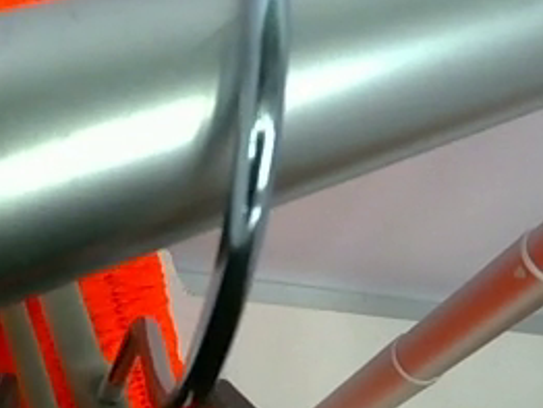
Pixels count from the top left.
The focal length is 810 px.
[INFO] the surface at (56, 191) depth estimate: 84 millimeters
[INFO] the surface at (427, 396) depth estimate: 639 millimeters
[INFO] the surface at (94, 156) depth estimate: 85 millimeters
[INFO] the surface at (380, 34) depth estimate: 99 millimeters
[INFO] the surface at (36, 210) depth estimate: 83 millimeters
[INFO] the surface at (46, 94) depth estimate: 83 millimeters
